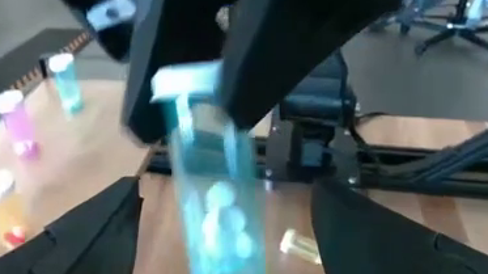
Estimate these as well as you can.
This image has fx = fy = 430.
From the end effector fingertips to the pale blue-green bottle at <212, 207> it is 0.6 cm.
